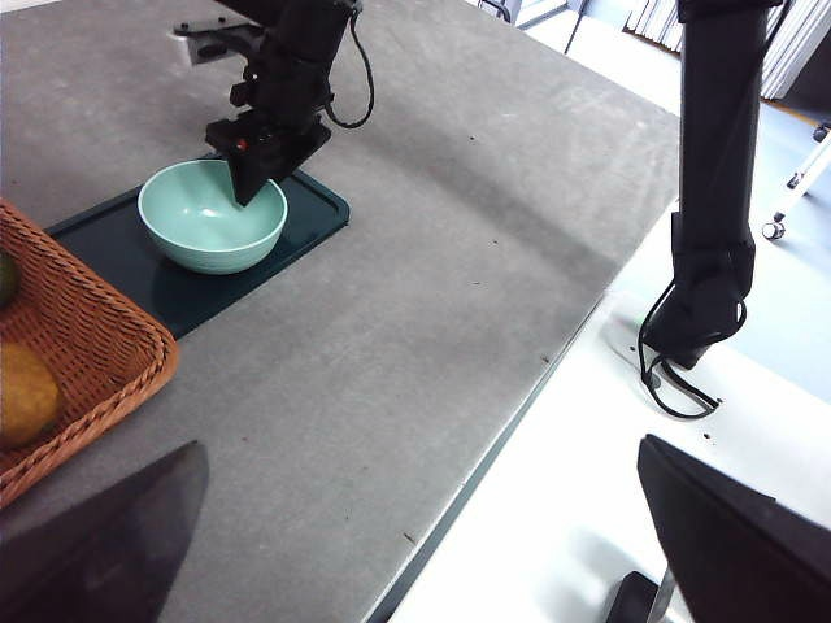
Question: Which side of the fingers is the wicker basket at (108, 353) on, and how far over? Report lengths in cm.
Answer: left: 23

Question: Need the left-right offset of the green fruit at (9, 275) wrt the fingertips. Report lengths in cm.
Answer: left: 31

Question: By how much should the gripper move forward to bring its tips level with the wicker basket at (108, 353)? Report lengths in cm.
Answer: 29

